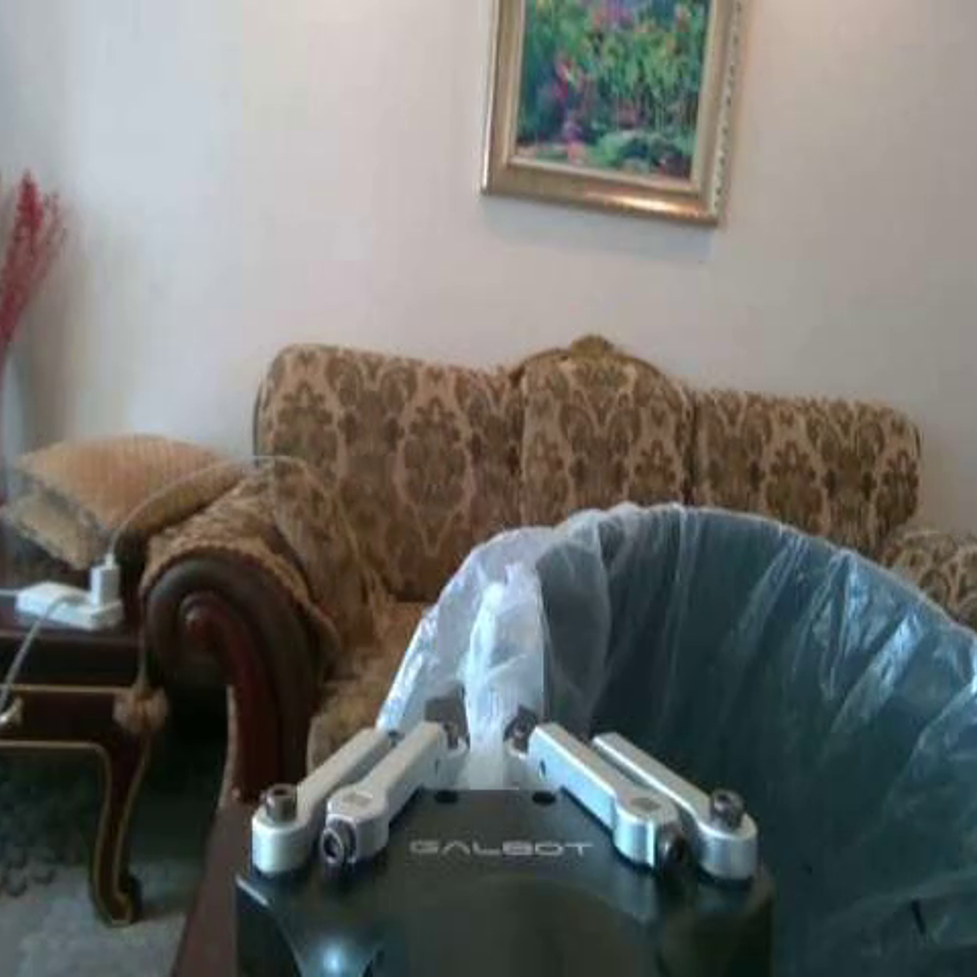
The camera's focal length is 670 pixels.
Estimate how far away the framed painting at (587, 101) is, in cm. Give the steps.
Physical span: about 79.4 cm
Opposite edges: (491, 94), (728, 112)
Span in pixels = sqrt((728 - 491)^2 + (112 - 94)^2) = 238 px
Distance = focal length * physical span / span in pixels = 670 * 79.4 / 238 = 223.5 cm
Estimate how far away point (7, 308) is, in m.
1.893
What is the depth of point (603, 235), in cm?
221.8
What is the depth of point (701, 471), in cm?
200.9
